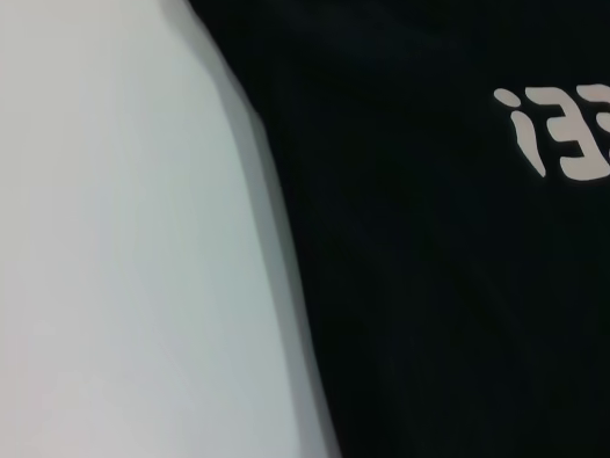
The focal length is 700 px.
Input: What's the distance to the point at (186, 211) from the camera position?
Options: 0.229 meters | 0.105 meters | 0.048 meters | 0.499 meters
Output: 0.229 meters
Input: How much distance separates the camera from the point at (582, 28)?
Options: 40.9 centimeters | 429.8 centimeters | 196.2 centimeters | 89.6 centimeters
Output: 40.9 centimeters
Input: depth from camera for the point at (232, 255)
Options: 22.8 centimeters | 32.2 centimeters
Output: 22.8 centimeters
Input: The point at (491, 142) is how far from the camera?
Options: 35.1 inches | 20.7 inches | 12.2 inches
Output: 12.2 inches
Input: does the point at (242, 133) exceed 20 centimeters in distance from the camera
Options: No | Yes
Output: Yes
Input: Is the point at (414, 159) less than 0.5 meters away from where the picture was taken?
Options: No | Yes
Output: Yes
